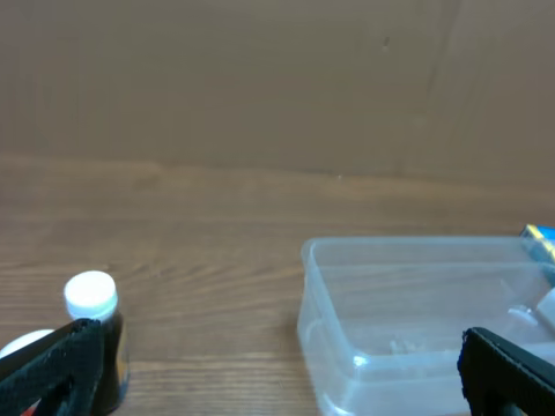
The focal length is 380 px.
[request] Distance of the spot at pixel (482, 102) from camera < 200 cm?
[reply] yes
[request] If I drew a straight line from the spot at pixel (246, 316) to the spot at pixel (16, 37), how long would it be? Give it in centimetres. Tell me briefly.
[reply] Just about 47.3 cm.
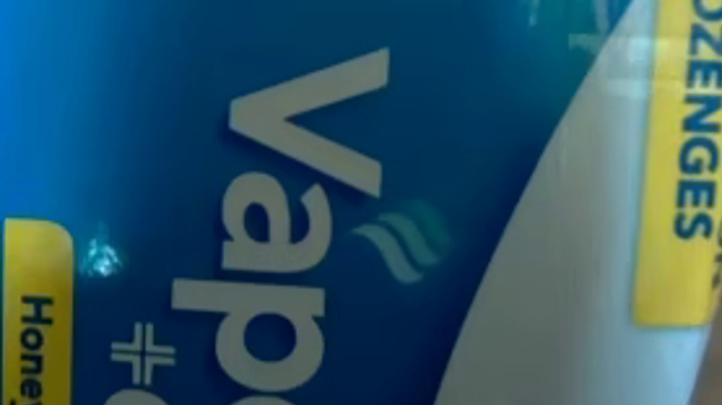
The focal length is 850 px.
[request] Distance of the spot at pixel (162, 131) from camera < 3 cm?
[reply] no
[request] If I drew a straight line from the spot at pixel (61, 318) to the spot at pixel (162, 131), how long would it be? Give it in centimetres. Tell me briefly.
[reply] Just about 1.6 cm.
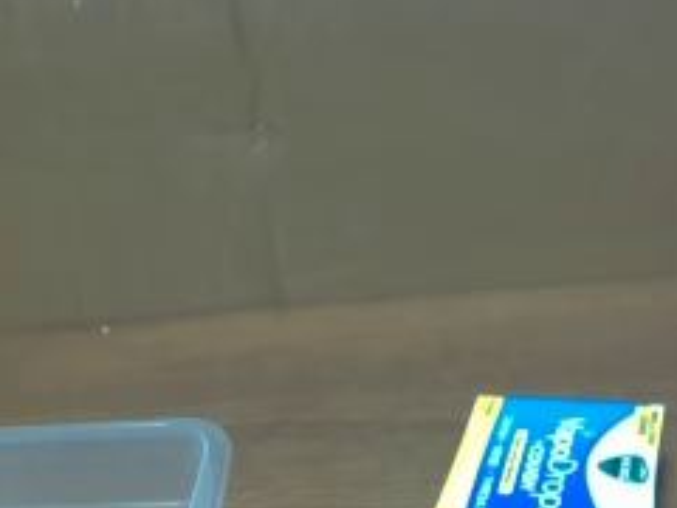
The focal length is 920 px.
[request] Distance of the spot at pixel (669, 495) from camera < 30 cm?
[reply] no
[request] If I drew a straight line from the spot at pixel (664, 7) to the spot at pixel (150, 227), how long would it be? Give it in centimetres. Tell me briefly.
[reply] Just about 33.8 cm.
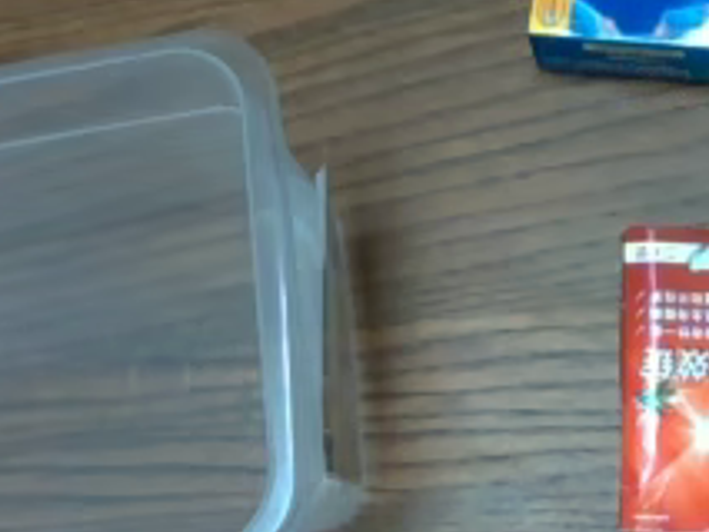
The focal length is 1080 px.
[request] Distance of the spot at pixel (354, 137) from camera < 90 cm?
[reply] yes
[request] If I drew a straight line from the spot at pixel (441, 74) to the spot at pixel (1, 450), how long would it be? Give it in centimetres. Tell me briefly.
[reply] Just about 19.3 cm.
